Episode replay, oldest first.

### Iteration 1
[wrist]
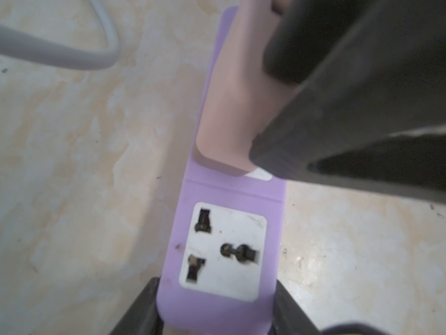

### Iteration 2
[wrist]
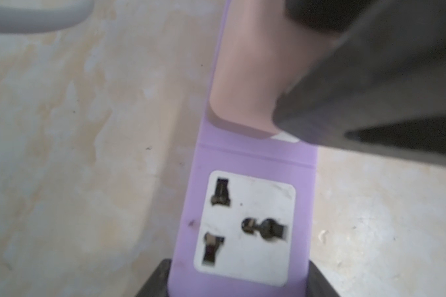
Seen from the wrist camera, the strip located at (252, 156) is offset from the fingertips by 0.009 m to the right.
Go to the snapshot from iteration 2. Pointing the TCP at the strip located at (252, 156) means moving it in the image up.
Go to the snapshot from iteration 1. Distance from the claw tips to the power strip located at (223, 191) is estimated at 0.048 m.
